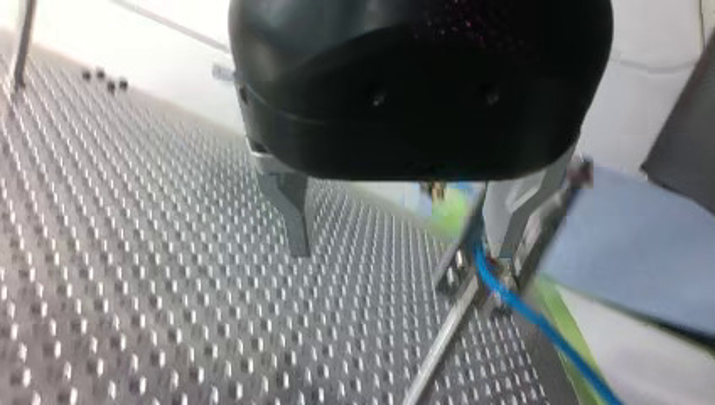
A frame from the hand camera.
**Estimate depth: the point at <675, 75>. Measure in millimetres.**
1221 millimeters

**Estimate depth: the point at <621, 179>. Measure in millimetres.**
1051 millimeters

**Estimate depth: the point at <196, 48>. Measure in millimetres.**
1086 millimeters

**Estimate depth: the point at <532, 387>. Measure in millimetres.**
373 millimeters

